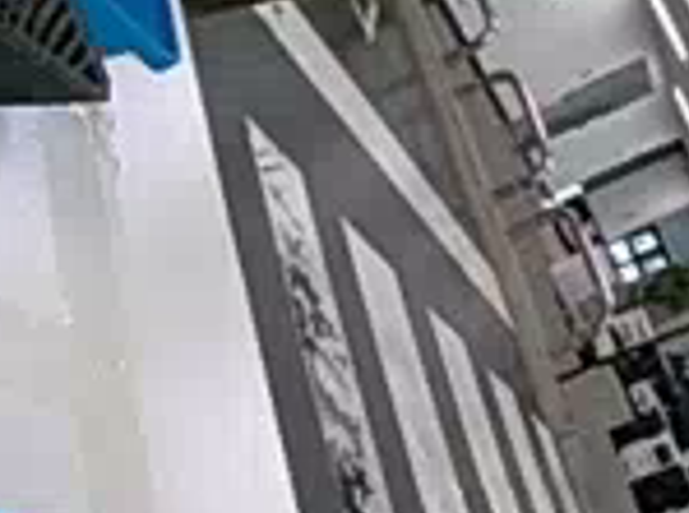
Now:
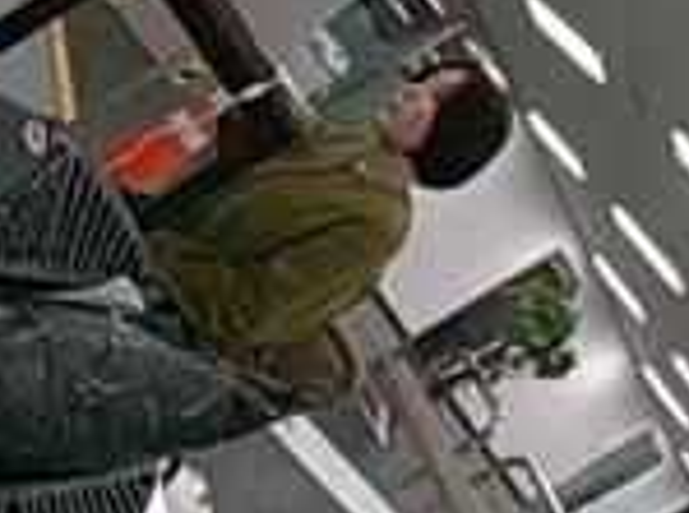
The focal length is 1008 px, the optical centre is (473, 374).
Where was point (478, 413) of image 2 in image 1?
[471, 21]
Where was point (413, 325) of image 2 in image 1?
out of view
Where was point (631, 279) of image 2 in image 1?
out of view
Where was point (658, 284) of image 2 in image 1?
out of view
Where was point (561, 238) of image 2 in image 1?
out of view
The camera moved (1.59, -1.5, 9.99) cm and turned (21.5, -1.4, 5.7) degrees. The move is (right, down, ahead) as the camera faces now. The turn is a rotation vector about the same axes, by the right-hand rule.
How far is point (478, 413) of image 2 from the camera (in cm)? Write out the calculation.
In image 1: (471, 21)
Lens distortion: small
Without the rotation = (471, 21) rotated by (-21.5, 1.4, -5.7) degrees = (481, 413)
Disparity in x = 481 − 478 = 3 px, too small to triangulate
Estimated depth ≈ 786.2 cm
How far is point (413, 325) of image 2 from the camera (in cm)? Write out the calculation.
In image 1: out of view, so can't triangulate
Estimated depth ≈ 775.1 cm
